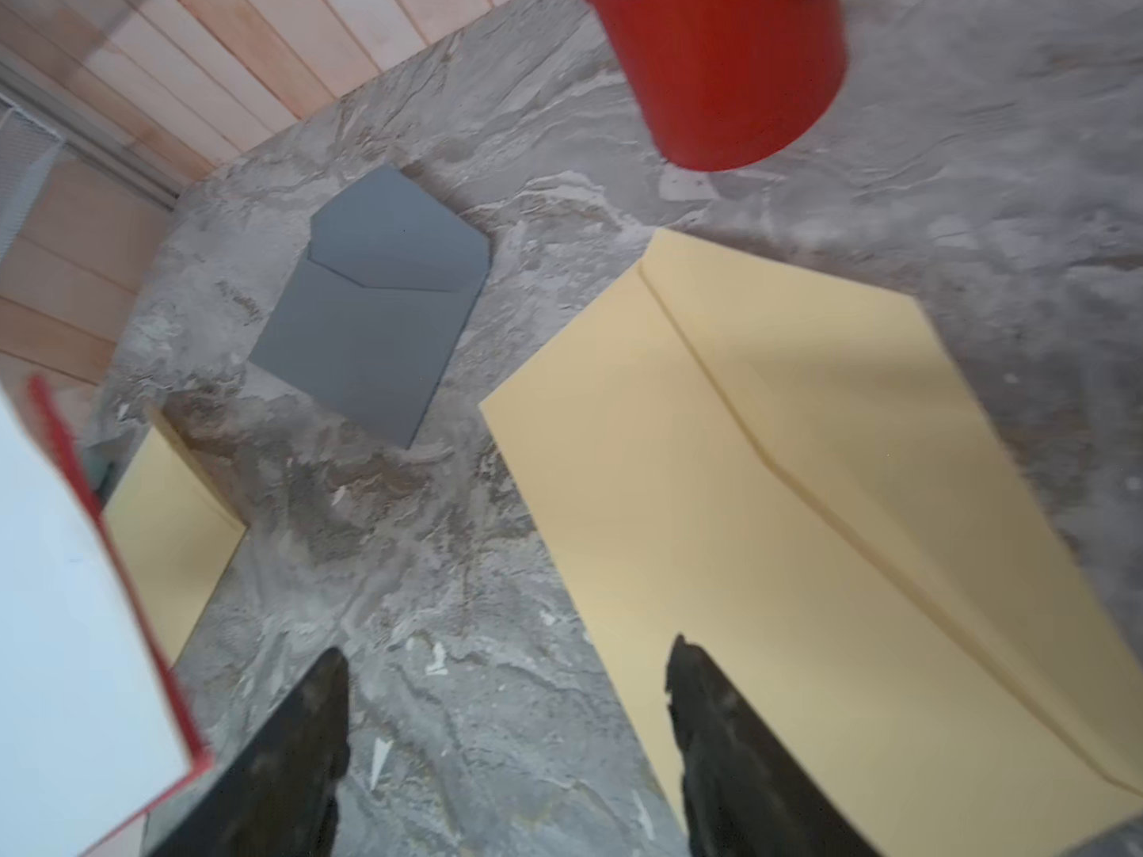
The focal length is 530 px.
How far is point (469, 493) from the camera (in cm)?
27.8
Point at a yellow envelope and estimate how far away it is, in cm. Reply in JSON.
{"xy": [775, 492], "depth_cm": 19.8}
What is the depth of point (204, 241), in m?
0.628
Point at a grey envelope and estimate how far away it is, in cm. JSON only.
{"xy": [368, 317], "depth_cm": 38.2}
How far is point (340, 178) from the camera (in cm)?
49.2
